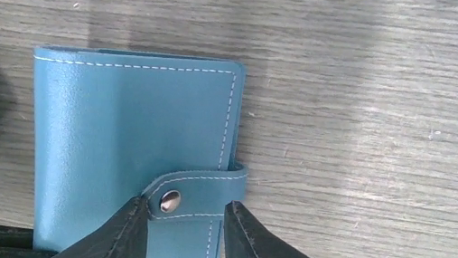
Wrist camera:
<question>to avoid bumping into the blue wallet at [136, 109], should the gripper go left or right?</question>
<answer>Right</answer>
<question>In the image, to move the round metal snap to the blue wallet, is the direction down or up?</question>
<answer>Up</answer>
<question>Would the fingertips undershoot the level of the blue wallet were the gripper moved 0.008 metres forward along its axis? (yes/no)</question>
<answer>Yes</answer>
